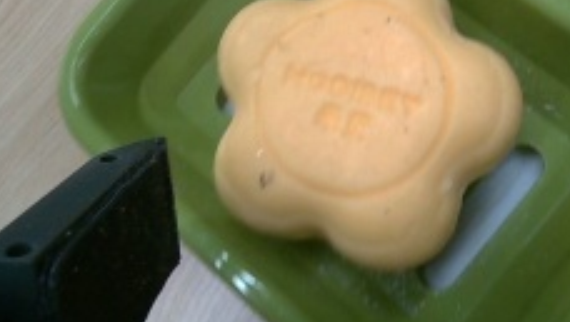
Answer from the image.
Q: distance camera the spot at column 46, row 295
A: 6.5 cm
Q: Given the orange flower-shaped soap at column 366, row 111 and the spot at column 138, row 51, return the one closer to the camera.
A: the orange flower-shaped soap at column 366, row 111
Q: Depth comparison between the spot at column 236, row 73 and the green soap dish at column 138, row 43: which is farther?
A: the green soap dish at column 138, row 43
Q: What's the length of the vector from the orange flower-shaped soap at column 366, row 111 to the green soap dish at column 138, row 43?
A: 6.6 cm
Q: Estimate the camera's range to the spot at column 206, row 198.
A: 13.0 cm
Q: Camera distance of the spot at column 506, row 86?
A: 9.7 cm
